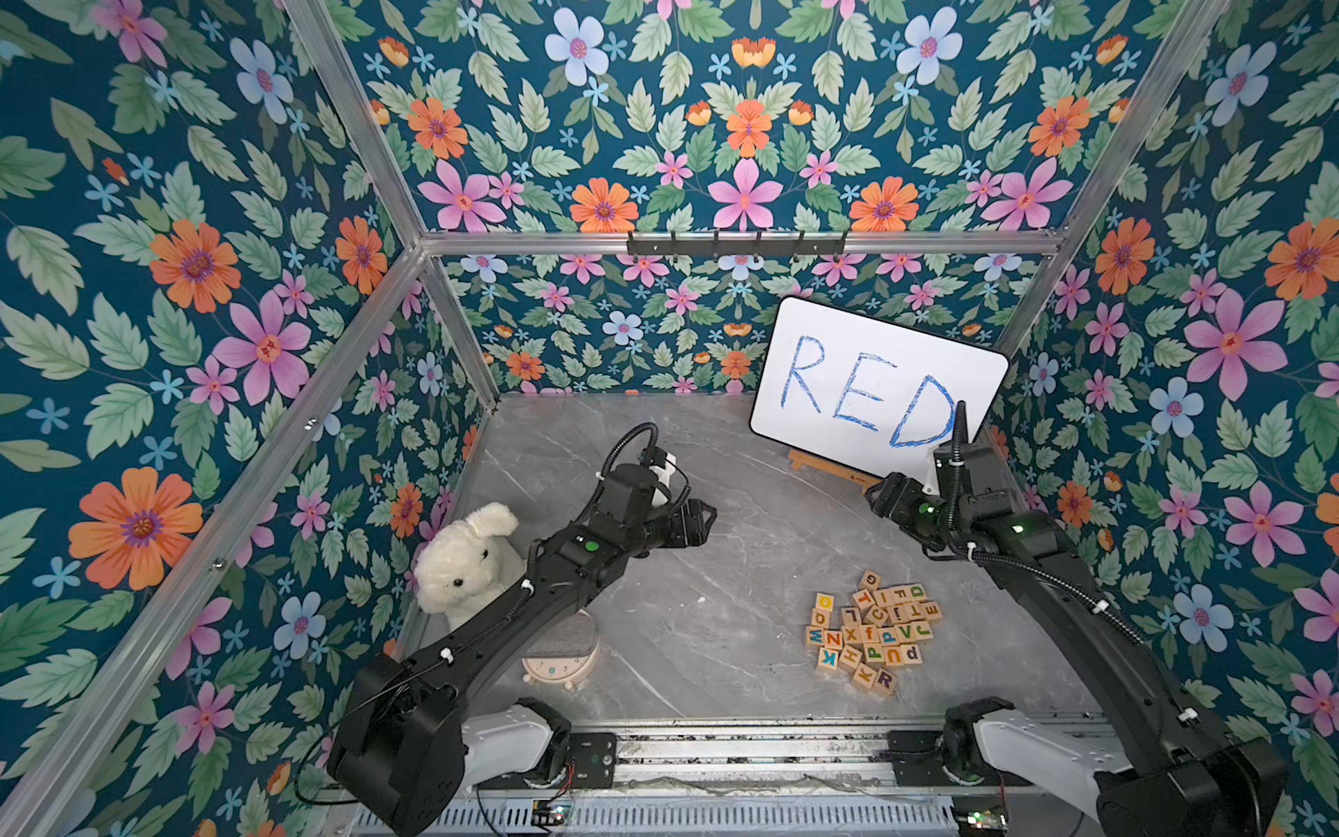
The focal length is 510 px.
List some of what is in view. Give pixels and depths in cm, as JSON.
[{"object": "wooden G letter block", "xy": [871, 578], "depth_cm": 90.6}]
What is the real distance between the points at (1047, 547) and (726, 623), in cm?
53.0
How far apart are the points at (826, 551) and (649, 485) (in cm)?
47.6
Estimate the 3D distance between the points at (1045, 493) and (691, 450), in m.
0.74
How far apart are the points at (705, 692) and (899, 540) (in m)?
0.46
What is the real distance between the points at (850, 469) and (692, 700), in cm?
52.1
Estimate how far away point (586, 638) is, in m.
0.81
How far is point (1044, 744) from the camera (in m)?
0.55
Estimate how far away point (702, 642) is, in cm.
86.8
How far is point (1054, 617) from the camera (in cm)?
48.6
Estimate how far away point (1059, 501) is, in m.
1.00
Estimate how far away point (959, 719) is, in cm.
66.6
